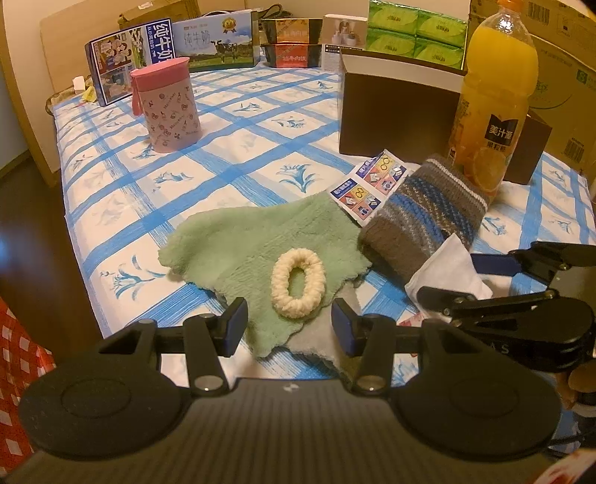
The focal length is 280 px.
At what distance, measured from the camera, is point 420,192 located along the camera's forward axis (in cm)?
23.6

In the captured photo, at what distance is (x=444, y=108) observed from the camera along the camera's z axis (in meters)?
0.29

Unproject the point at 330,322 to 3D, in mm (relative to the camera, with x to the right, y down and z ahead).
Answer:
(27, 58, 180)

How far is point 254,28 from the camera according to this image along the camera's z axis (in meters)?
0.69

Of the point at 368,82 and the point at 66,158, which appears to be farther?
the point at 66,158

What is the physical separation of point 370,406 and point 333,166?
324mm

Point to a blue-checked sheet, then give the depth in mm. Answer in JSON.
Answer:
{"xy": [231, 123], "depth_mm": 446}

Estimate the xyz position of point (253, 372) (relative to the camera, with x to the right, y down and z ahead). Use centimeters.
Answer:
(-2.6, 9.4, 17.4)

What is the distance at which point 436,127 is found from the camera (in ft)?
1.02

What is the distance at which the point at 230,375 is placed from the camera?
0.17 metres

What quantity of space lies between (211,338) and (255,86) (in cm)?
66.3

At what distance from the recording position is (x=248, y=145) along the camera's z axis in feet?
1.28

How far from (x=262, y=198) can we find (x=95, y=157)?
349 millimetres

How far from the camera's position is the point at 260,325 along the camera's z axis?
0.18 metres

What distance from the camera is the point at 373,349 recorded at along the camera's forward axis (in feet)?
0.25

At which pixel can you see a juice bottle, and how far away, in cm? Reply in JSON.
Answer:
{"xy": [495, 108], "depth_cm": 20.6}

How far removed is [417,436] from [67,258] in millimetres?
1337

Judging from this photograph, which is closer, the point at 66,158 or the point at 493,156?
the point at 493,156

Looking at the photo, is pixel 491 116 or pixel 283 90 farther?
pixel 283 90
